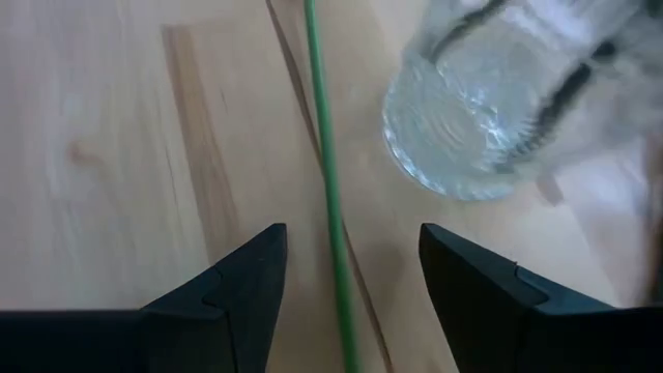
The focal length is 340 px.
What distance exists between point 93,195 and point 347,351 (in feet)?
0.312

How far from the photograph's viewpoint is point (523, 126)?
0.130 m

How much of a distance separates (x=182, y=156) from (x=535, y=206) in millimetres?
129

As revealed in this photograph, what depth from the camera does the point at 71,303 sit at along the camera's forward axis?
9.8cm

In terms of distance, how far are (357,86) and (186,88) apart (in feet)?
0.211

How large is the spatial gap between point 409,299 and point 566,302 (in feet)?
0.179

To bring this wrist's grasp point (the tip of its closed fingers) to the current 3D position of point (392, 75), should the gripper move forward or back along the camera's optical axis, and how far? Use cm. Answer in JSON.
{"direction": "forward", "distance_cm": 2.7}

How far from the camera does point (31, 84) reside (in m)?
0.117

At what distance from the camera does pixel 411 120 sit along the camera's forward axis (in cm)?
12.8

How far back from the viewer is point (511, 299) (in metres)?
0.064

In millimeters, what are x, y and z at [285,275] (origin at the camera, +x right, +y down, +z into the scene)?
(-13, 26, 98)

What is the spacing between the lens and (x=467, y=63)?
133mm

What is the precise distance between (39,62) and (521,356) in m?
0.169

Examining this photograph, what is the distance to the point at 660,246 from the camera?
127mm

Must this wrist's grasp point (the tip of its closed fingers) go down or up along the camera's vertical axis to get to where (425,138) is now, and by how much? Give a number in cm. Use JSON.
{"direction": "up", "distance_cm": 3.5}

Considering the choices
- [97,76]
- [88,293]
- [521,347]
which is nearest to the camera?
[521,347]

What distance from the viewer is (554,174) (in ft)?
0.431

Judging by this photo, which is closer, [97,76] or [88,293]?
[88,293]

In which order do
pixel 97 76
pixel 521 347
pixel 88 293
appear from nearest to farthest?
pixel 521 347 < pixel 88 293 < pixel 97 76

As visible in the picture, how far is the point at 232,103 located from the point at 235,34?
1.22 inches

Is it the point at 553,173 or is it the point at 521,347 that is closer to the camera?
the point at 521,347

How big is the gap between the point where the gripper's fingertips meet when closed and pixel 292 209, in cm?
2.6

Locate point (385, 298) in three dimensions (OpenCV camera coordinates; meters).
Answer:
(0.018, 0.037, 0.109)

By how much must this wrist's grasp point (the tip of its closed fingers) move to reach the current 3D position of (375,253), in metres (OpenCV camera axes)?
(0.005, 0.005, 0.004)

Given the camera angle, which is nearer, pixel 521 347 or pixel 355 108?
pixel 521 347

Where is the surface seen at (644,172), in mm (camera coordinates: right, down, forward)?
(129, -5, 137)

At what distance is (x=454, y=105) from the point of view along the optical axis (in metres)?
0.129
